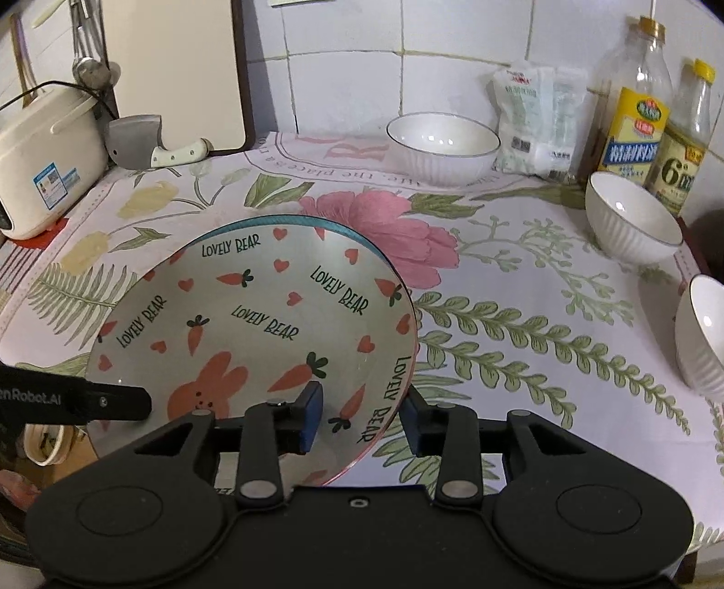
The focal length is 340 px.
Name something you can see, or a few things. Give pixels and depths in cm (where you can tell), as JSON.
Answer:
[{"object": "rice cooker", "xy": [46, 158]}, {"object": "floral tablecloth", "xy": [522, 318], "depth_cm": 23.9}, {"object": "cleaver", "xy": [149, 147], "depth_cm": 43.2}, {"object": "teal-rimmed plate", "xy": [290, 221], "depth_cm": 21.8}, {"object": "bottles", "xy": [636, 112]}]

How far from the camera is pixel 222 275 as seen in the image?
0.21 meters

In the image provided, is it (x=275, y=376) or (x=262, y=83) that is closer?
(x=275, y=376)

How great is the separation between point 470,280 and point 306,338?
0.15 metres

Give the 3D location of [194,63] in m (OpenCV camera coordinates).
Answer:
(-0.227, -0.321, 0.346)

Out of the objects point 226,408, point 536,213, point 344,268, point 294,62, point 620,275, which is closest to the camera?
point 226,408

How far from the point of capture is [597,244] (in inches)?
11.66

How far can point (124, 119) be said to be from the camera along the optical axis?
41.6cm

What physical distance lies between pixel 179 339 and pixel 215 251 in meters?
0.07

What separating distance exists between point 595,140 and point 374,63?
295 millimetres

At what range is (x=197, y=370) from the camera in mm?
175

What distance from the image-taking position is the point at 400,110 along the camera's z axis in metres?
0.40

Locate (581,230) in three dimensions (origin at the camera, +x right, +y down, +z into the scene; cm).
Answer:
(23.7, -7.3, 31.0)

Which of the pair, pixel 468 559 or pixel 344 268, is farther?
pixel 344 268

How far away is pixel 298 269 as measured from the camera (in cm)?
21.2

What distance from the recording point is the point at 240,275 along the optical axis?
21.4 centimetres

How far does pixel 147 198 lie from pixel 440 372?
1.390 feet

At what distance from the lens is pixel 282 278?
0.692 ft
